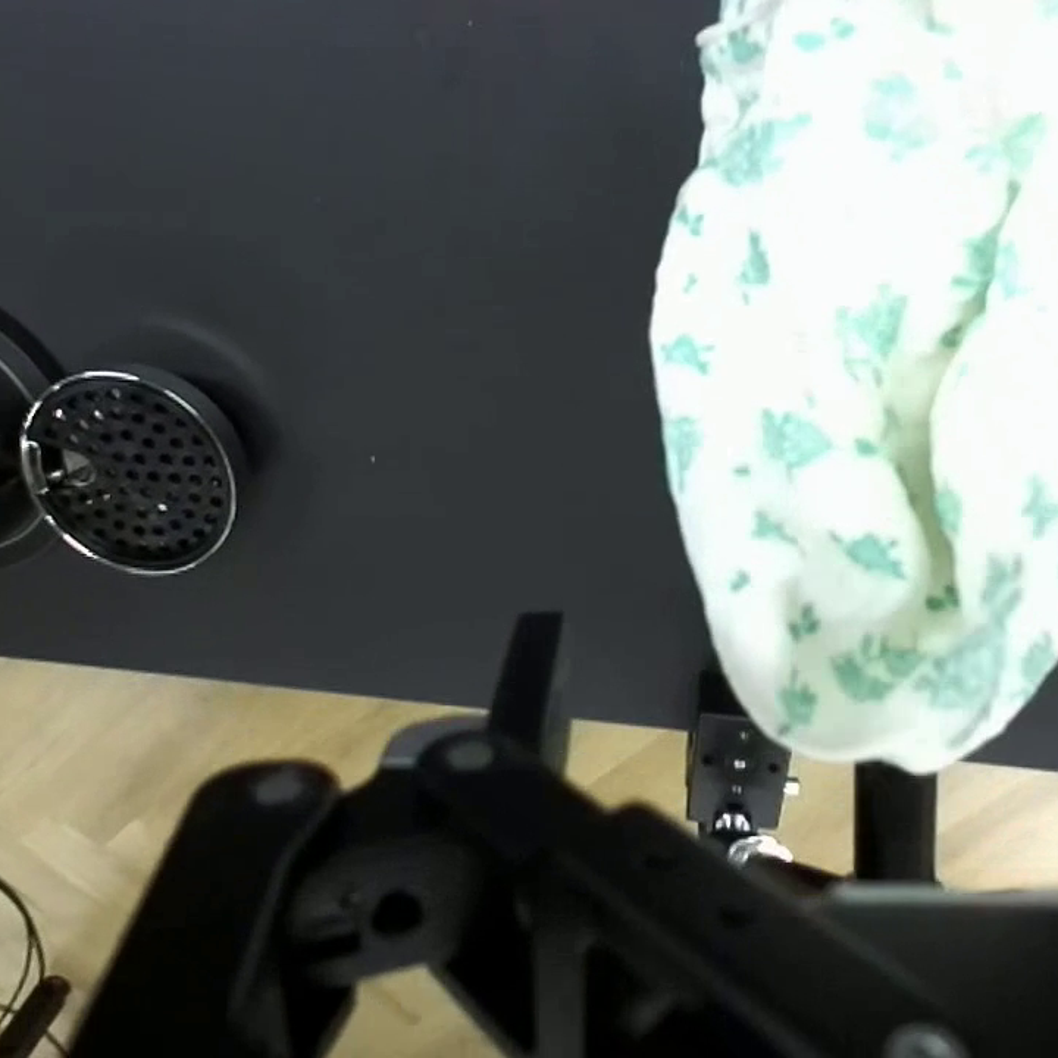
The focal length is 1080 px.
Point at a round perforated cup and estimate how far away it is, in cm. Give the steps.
Pixel: (131, 445)
Opposite edges: (24, 470), (241, 470)
Size in the image = 241 − 24 = 217 px
Actual size ≈ 9.2 cm
Depth = focal length × actual size / size in the image = 1080 × 9.2 / 217 = 45.8 cm
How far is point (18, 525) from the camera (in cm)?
47.2
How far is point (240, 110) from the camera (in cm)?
41.2
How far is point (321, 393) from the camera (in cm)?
46.0
